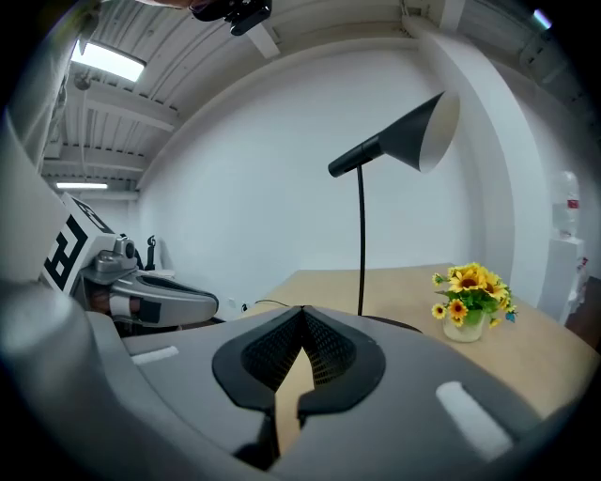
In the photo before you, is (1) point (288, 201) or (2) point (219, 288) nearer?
(1) point (288, 201)

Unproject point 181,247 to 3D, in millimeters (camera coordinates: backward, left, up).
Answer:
(-1488, 1523, -122)

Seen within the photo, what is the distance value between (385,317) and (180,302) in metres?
0.466

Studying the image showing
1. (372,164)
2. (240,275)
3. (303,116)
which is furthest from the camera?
(240,275)

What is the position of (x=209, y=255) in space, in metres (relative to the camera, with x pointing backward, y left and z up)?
(-1.268, 0.914, -0.171)

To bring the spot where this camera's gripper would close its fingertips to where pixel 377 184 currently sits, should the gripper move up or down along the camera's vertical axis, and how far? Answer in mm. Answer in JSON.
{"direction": "up", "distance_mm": 354}

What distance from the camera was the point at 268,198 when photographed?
96.2 centimetres

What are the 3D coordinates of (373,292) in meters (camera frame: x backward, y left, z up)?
(-0.504, -0.283, -0.216)

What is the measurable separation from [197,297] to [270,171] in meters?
0.979

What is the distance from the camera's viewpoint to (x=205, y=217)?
1.231 m

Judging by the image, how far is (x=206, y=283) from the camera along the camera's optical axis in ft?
4.470

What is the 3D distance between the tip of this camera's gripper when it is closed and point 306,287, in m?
0.561

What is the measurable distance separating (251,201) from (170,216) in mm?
1522

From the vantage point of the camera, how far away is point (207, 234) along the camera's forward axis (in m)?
1.248

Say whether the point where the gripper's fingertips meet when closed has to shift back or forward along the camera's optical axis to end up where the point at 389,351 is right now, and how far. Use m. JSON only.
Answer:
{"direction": "back", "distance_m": 0.063}

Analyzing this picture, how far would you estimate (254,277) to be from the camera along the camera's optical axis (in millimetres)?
1086

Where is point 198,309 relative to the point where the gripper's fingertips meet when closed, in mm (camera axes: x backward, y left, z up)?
(-2, 90, -15)

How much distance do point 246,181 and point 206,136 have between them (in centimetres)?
87.5

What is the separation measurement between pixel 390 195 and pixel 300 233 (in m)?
0.579

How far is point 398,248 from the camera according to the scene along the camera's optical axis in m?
0.714

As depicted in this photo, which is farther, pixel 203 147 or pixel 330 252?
pixel 203 147

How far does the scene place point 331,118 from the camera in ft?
2.463

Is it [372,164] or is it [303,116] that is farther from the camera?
[303,116]

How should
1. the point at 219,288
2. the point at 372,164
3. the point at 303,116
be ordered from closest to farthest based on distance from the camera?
1. the point at 372,164
2. the point at 303,116
3. the point at 219,288

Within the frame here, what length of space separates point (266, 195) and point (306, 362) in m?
0.950

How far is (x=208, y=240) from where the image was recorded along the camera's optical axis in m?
1.251

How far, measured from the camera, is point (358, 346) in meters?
0.050
